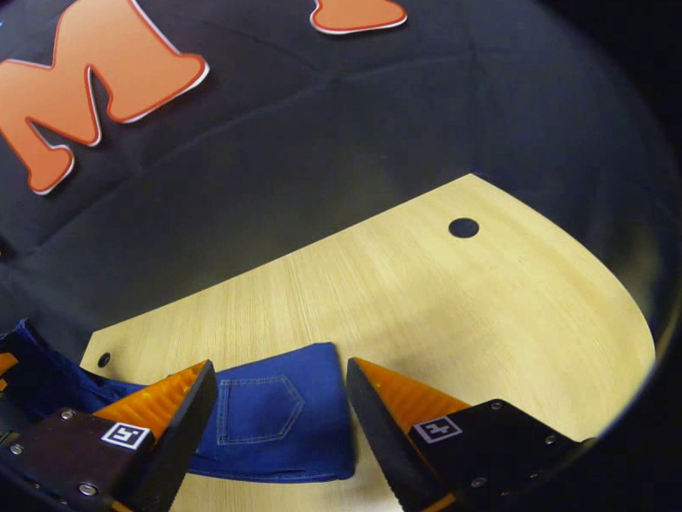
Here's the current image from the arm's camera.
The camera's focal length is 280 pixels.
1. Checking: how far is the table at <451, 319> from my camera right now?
13.0 inches.
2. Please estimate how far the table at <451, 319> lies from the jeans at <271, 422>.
The distance is about 10.2 inches.
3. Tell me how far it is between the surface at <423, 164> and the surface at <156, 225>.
19.5 inches or so.
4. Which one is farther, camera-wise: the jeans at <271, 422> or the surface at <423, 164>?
the surface at <423, 164>
